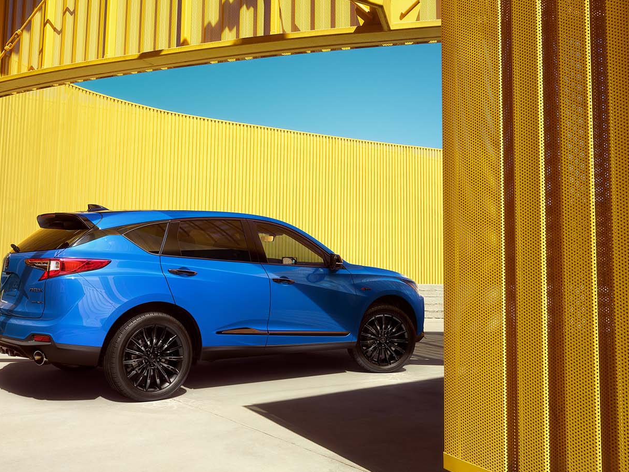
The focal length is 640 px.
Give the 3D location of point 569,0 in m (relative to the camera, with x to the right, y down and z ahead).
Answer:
(1.15, -1.06, 2.90)

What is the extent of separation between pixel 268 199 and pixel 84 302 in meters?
20.0

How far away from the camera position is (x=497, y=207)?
3.17 meters

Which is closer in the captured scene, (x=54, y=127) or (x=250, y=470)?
(x=250, y=470)

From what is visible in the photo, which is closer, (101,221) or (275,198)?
(101,221)

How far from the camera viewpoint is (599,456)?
2.75 m

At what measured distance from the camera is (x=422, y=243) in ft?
96.9

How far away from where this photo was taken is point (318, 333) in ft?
21.0

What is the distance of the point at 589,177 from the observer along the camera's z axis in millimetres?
2819

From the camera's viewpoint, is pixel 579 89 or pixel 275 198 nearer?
pixel 579 89

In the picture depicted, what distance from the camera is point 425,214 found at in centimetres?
2962

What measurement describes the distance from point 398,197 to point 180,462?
1005 inches

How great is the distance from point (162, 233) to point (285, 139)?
1992 centimetres

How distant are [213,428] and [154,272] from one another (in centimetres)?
142

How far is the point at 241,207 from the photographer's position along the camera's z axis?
24148mm

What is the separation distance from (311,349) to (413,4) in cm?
339

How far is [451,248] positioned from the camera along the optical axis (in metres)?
3.40

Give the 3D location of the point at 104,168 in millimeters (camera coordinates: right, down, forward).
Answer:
(-6549, -2117, 19598)

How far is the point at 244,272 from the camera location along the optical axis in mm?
5939

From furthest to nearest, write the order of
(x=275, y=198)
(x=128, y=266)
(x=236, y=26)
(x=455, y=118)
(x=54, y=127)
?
(x=275, y=198)
(x=54, y=127)
(x=236, y=26)
(x=128, y=266)
(x=455, y=118)

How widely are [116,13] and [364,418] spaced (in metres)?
4.81

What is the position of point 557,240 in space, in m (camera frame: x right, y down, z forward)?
(1.07, 0.02, 2.92)

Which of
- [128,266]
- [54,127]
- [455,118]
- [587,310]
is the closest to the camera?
[587,310]
